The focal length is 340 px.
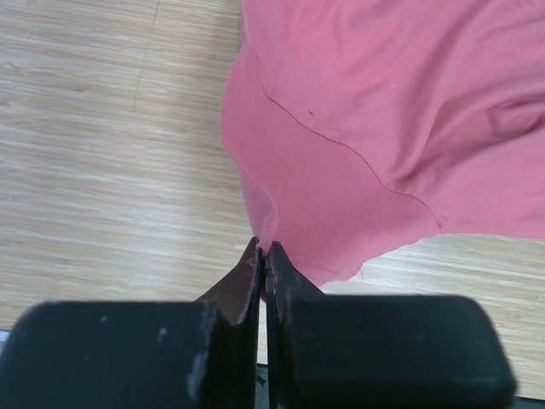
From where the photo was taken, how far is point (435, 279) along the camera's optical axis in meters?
0.33

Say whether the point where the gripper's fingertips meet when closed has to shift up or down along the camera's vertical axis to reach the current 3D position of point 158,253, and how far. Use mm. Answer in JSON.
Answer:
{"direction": "down", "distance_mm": 28}

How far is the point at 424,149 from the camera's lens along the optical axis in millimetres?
311

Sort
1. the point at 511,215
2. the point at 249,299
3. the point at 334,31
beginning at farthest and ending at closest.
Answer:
1. the point at 511,215
2. the point at 334,31
3. the point at 249,299

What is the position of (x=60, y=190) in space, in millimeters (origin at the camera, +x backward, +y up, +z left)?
(-314, 15, 202)

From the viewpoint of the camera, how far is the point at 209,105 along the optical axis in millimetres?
308

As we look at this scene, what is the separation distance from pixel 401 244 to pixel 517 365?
0.612 ft

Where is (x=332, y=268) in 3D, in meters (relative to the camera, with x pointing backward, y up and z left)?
(-0.313, -0.058, -0.055)

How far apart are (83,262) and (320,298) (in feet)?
1.14

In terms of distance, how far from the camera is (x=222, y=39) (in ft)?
0.99

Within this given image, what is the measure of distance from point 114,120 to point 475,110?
0.33m

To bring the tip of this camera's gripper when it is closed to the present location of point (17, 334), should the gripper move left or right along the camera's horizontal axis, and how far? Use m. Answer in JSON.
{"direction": "left", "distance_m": 0.022}

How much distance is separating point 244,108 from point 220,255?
0.14m

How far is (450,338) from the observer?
0.03 meters

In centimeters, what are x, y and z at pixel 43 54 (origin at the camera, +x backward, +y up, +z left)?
(-29.9, 13.8, 20.8)

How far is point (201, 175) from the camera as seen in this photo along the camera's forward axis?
31.6 centimetres

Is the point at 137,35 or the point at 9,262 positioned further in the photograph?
the point at 9,262

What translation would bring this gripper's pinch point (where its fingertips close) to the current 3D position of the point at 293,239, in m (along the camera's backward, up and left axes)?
(-0.162, -0.012, -0.022)

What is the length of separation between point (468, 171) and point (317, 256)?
0.520 ft

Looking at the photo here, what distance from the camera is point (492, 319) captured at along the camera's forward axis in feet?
1.11

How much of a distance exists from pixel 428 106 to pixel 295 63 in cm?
12.6

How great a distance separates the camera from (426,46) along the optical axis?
296mm

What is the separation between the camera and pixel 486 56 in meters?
0.30

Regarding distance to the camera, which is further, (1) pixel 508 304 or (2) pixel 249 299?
(1) pixel 508 304

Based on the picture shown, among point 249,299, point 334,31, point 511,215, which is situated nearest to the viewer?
point 249,299

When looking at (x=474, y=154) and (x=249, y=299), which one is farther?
(x=474, y=154)

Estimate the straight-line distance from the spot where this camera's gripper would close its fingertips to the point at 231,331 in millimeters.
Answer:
106
